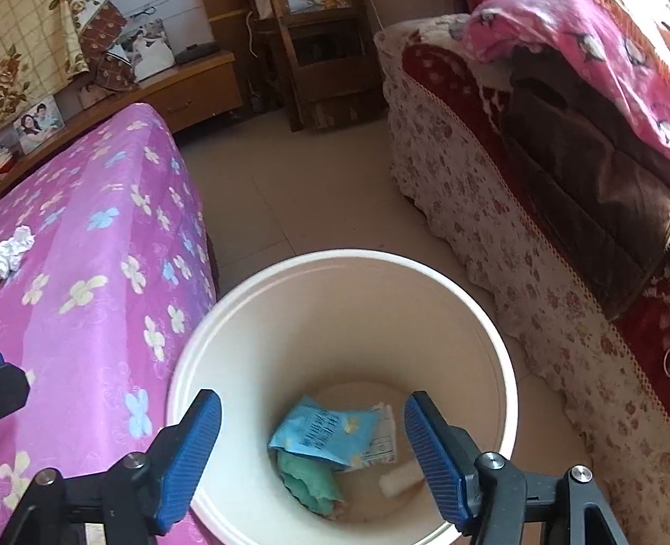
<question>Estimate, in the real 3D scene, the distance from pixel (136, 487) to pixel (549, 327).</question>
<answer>21.4 inches</answer>
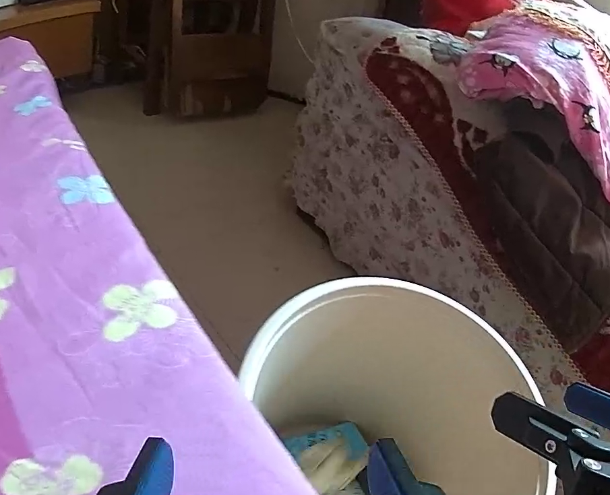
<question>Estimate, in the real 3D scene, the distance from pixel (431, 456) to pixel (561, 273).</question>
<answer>10.6 inches</answer>
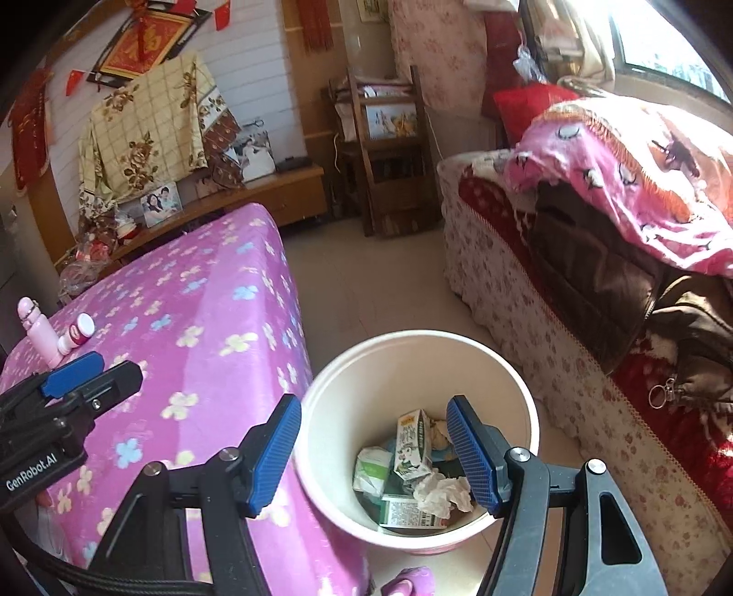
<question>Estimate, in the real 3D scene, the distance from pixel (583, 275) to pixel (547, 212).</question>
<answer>4.6 inches</answer>
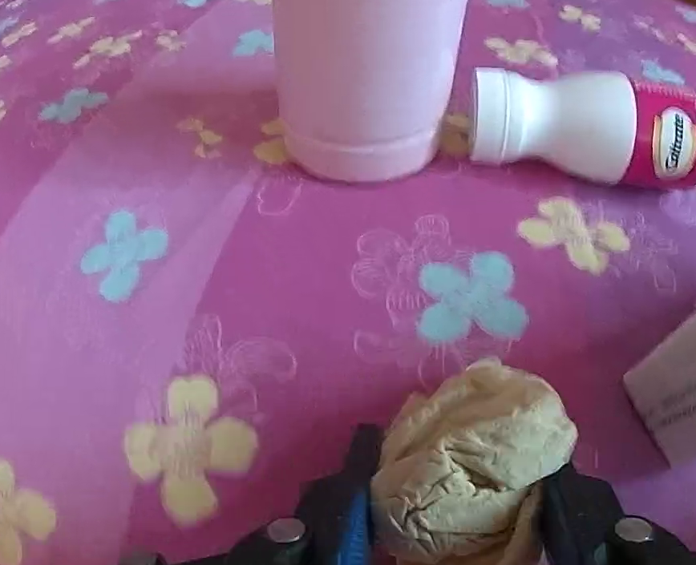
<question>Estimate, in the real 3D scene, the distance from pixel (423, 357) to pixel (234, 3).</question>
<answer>11.7 inches</answer>
